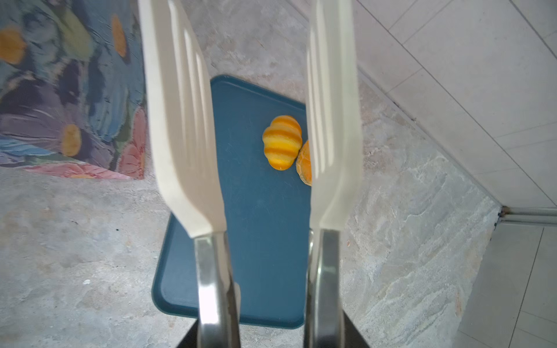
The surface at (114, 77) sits 21.4 cm from the camera.
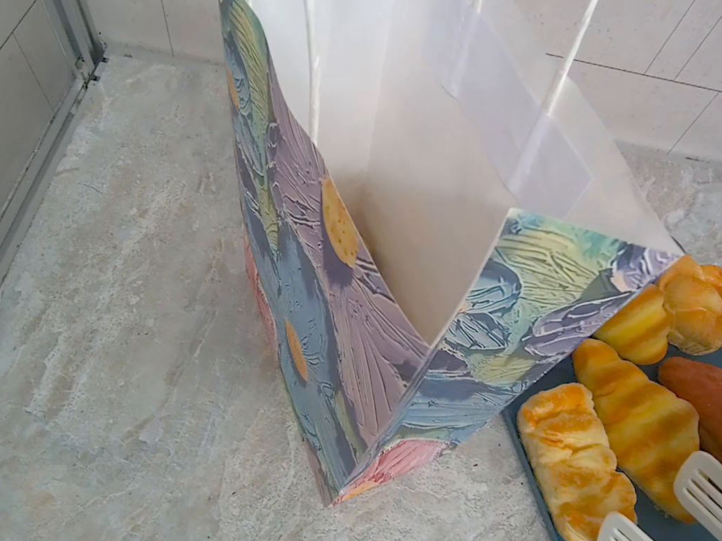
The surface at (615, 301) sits 17.3 cm from the camera.
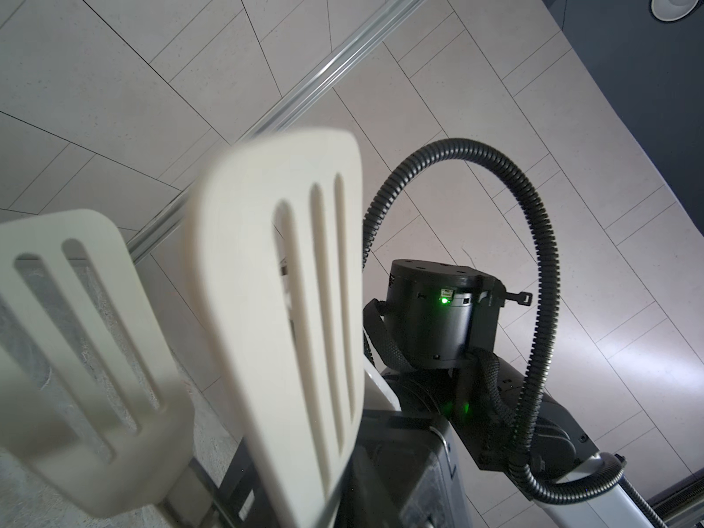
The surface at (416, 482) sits 10.7 cm from the camera.
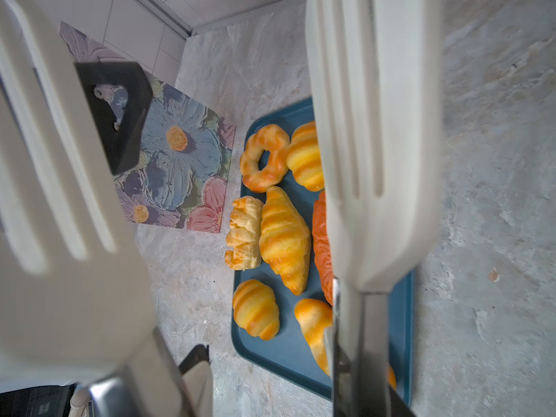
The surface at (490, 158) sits 23.7 cm from the camera.
